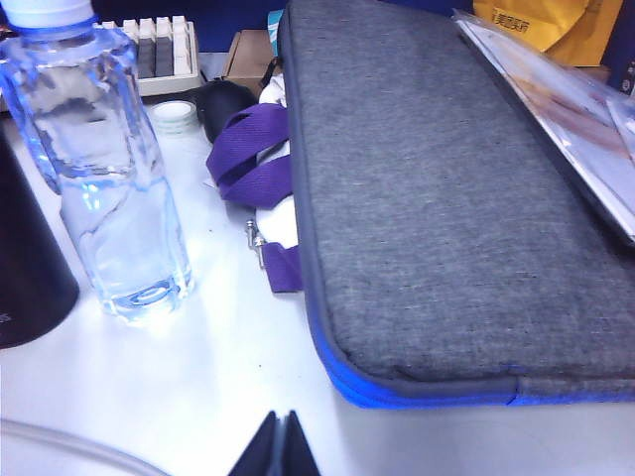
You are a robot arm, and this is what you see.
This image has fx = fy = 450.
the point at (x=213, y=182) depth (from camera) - 39.4 centimeters
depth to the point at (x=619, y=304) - 20.5 centimeters
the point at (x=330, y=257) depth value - 22.7 centimeters
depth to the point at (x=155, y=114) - 46.7 centimeters
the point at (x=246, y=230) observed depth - 34.2 centimeters
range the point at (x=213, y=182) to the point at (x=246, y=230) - 7.7 centimeters
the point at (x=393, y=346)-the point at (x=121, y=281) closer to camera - the point at (x=393, y=346)
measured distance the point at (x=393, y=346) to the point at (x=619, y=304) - 10.8 centimeters
